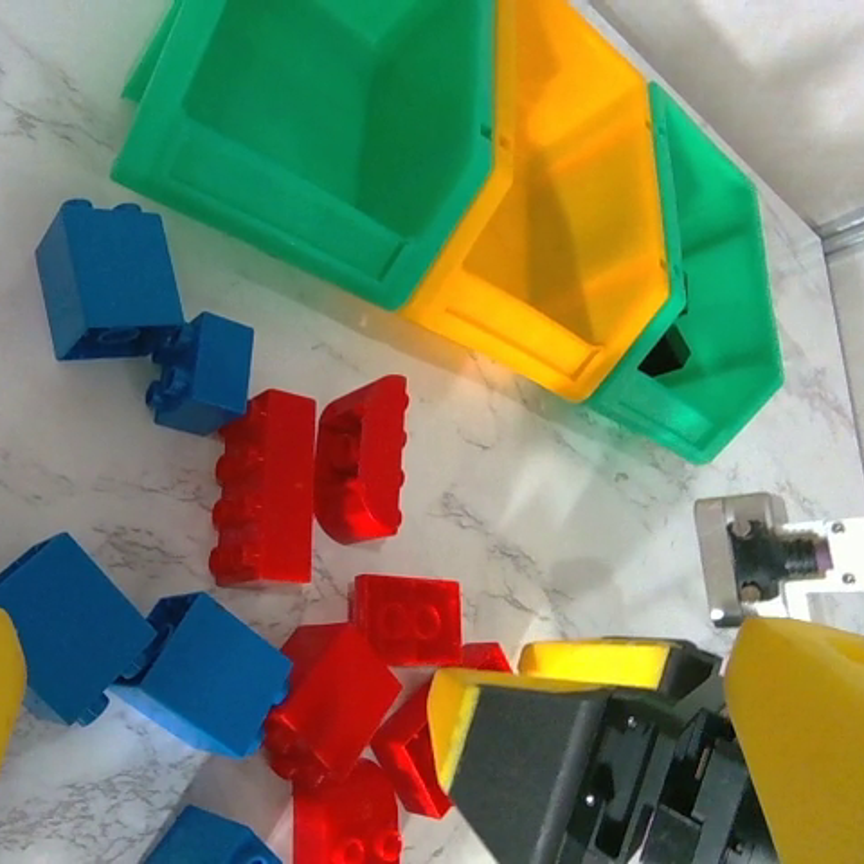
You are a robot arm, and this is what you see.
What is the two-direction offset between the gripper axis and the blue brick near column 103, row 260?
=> 3.3 in to the left and 0.5 in up should do it.
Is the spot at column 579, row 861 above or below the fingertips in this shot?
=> The spot at column 579, row 861 appears below the fingertips in the shot.
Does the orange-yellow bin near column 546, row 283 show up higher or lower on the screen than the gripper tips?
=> The orange-yellow bin near column 546, row 283 is higher in the shot.
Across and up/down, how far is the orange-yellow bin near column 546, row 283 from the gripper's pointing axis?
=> Aligning the claw with the orange-yellow bin near column 546, row 283 in the end effector's frame takes 3.6 in to the right and 1.9 in down.
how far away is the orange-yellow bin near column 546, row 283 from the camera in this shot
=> Roughly 15.2 in from the viewpoint.
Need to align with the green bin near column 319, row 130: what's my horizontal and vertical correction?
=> Correction is 1.1 in to the left and 1.3 in up.
